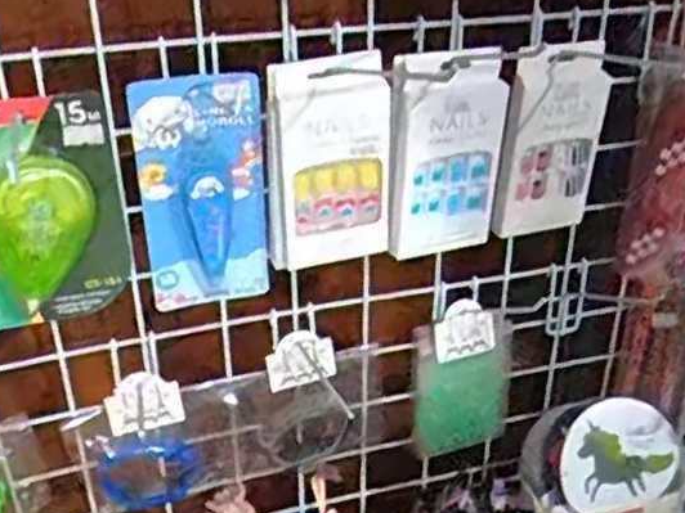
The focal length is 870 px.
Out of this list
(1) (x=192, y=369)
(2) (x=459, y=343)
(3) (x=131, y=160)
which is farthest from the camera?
(1) (x=192, y=369)

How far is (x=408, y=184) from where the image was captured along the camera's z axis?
1.818 feet

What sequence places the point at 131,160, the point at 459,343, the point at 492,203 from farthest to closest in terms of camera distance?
the point at 459,343
the point at 492,203
the point at 131,160

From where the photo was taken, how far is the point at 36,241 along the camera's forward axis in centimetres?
51.1

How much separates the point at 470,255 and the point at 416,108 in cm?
15.5

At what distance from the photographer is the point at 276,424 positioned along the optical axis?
668mm

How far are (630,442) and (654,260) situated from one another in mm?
151

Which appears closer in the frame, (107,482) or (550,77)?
(550,77)

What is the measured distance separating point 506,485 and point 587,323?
0.15 meters

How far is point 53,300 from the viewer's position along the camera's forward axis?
0.56 m

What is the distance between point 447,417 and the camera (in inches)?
27.23

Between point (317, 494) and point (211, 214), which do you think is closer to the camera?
point (211, 214)

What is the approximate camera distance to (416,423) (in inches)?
27.28

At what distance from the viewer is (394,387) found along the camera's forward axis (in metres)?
0.68

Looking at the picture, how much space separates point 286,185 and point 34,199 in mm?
143

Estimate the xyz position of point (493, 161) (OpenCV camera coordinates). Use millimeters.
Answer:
(99, -62, 567)

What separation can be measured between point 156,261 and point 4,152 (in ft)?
0.37

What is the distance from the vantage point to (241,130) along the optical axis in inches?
20.78

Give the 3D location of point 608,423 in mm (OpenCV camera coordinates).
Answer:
(214, 135, 689)

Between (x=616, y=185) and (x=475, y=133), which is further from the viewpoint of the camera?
(x=616, y=185)

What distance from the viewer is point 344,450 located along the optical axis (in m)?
0.69

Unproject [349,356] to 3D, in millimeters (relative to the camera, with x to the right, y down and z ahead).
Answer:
(5, 75, 649)

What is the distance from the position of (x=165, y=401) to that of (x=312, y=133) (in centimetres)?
22.3
